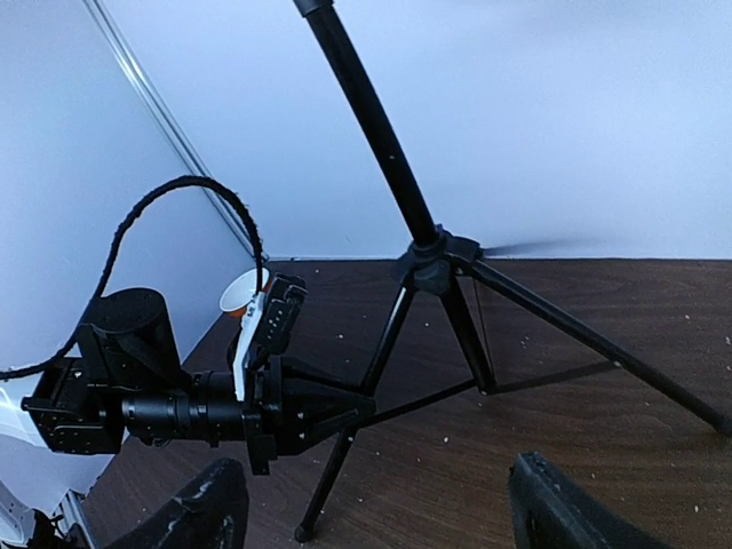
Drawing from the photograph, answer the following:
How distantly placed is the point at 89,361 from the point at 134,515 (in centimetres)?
43.1

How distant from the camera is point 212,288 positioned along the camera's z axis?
861mm

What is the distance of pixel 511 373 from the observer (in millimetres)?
411

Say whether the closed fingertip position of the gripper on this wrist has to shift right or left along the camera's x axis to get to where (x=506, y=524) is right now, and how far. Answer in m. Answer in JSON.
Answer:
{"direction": "right", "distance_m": 0.120}

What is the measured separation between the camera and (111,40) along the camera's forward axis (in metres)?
0.599

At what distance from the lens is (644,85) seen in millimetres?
304

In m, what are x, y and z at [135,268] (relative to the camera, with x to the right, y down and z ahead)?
(-0.494, -0.007, 0.711)

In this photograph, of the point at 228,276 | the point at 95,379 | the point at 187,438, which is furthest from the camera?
the point at 228,276

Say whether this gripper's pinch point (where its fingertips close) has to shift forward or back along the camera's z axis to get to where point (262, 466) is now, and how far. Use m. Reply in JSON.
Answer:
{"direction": "forward", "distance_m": 0.161}

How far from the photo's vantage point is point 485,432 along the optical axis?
370 mm

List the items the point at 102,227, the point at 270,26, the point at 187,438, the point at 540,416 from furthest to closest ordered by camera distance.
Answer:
the point at 102,227, the point at 270,26, the point at 540,416, the point at 187,438

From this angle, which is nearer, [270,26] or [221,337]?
[270,26]

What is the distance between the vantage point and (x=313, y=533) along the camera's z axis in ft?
1.154

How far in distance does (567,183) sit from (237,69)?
0.540m

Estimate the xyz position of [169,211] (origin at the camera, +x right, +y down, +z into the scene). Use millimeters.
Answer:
(-445, -134, 771)

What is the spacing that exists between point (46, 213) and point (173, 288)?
32.9 centimetres

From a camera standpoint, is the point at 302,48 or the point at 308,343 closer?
the point at 302,48

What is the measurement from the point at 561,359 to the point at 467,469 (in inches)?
6.26

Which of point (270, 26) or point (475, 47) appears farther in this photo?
point (270, 26)

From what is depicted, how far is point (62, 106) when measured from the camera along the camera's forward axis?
0.550m

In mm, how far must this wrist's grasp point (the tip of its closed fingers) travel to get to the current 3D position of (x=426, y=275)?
194

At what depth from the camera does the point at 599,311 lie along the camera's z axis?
1.346ft

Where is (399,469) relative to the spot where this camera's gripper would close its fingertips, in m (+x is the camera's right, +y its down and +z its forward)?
(0.029, 0.157, 0.286)

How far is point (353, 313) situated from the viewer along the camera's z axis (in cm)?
61.6

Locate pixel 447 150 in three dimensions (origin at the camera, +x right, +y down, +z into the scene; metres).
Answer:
(0.102, -0.162, 0.496)

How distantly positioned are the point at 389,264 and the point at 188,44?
21.82 inches

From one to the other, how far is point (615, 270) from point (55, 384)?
621 millimetres
